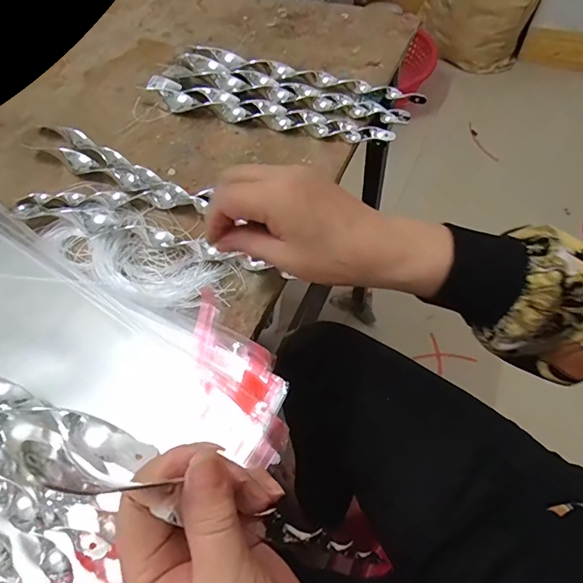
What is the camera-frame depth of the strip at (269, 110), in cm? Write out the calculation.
Opposite edges: (144, 89), (389, 141)
Physical span across the view ≈ 27.3 cm
Span in pixels = sqrt((389 - 144)^2 + (141 - 89)^2) = 250 px
Focal length ≈ 440 px
Distance = focal length * physical span / span in pixels = 440 * 27.3 / 250 = 48.0 cm
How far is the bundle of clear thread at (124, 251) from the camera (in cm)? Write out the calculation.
Opposite edges: (58, 216), (220, 289)
Physical span across the view ≈ 15.7 cm
Span in pixels = sqrt((220 - 58)^2 + (289 - 216)^2) = 178 px
Distance = focal length * physical span / span in pixels = 440 * 15.7 / 178 = 38.8 cm
